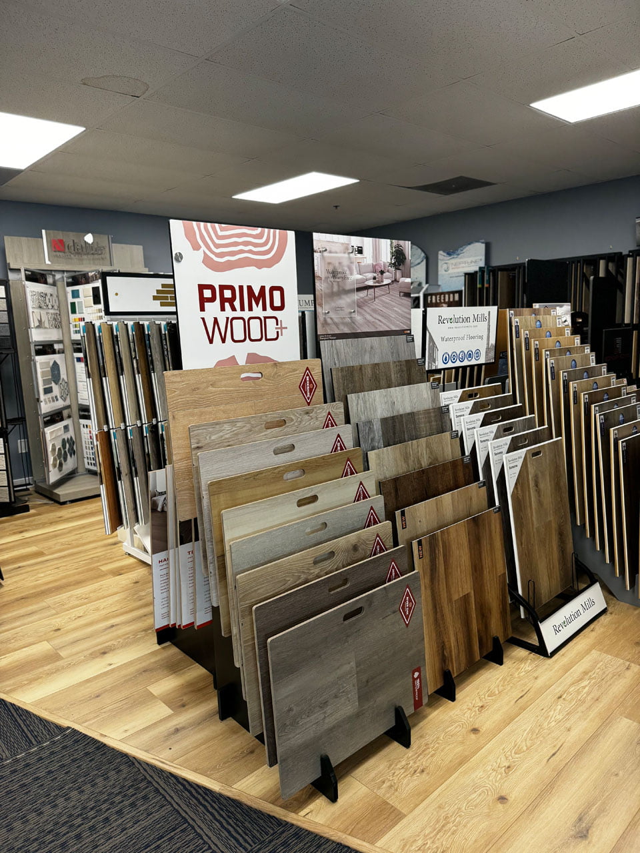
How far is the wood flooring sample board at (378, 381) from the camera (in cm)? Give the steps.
Endpoints: (332, 386), (426, 374)
Physical span ≈ 37.7 cm
Apparent span = √((426 - 332)² + (386 - 374)²) = 95 px
Focal length ≈ 580 px
Distance = focal length · physical span / apparent span = 580 · 37.7 / 95 = 230.2 cm
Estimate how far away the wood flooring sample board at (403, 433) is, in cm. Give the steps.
Endpoints: (357, 439), (450, 416)
Physical span ≈ 35.7 cm
Apparent span = √((450 - 357)² + (439 - 416)²) = 96 px
Distance = focal length · physical span / apparent span = 580 · 35.7 / 96 = 215.7 cm
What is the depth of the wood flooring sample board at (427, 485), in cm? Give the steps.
Endpoints: (384, 502), (473, 472)
Physical span ≈ 33.2 cm
Apparent span = √((473 - 384)² + (502 - 472)²) = 94 px
Distance = focal length · physical span / apparent span = 580 · 33.2 / 94 = 204.9 cm
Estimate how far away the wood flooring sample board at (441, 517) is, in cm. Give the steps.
Endpoints: (397, 531), (487, 496)
Physical span ≈ 33.1 cm
Apparent span = √((487 - 397)² + (531 - 496)²) = 97 px
Distance = focal length · physical span / apparent span = 580 · 33.1 / 97 = 197.9 cm
